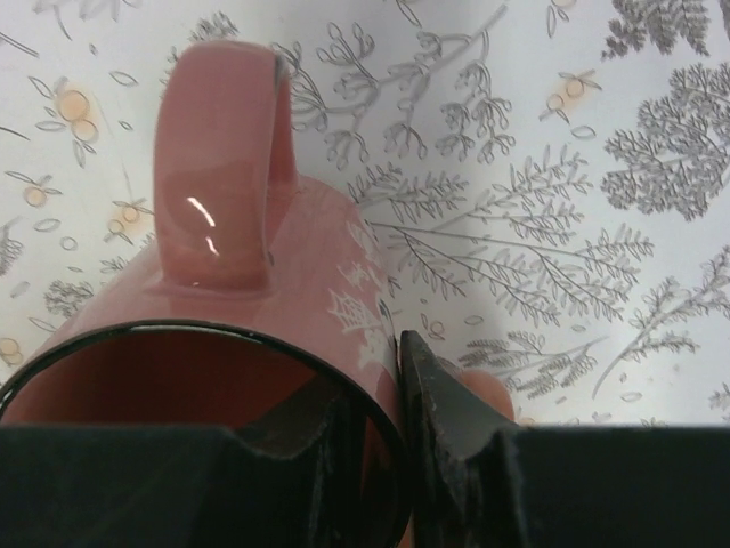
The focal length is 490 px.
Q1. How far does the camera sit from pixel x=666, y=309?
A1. roughly 211 millimetres

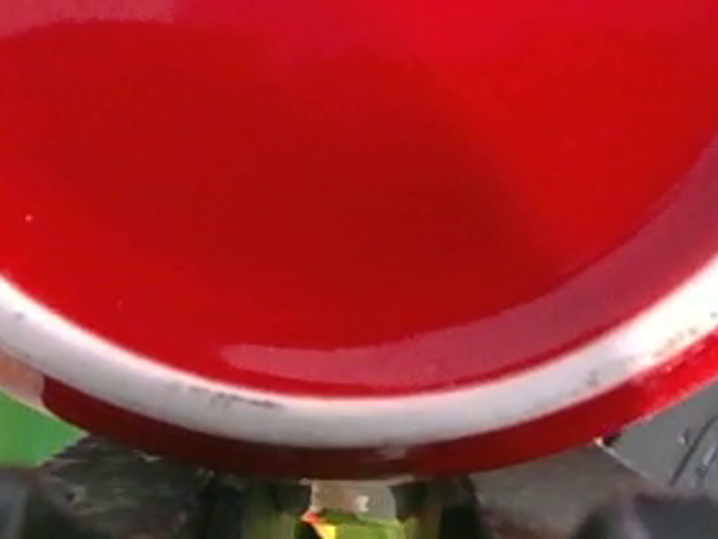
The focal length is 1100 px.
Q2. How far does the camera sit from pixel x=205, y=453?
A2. roughly 86 millimetres

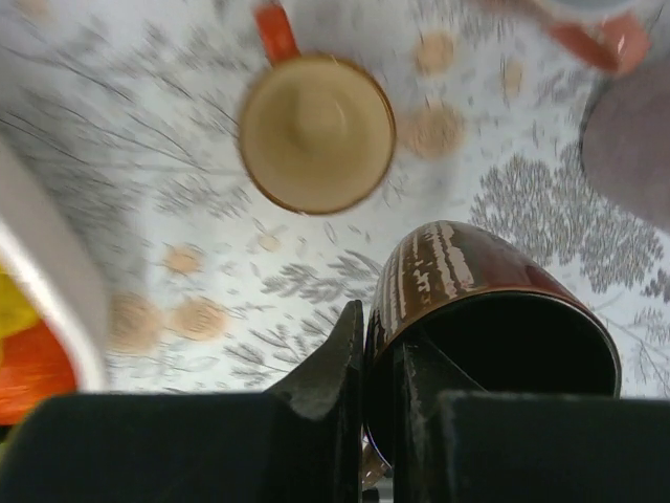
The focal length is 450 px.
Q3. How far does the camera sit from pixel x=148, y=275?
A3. roughly 262 millimetres

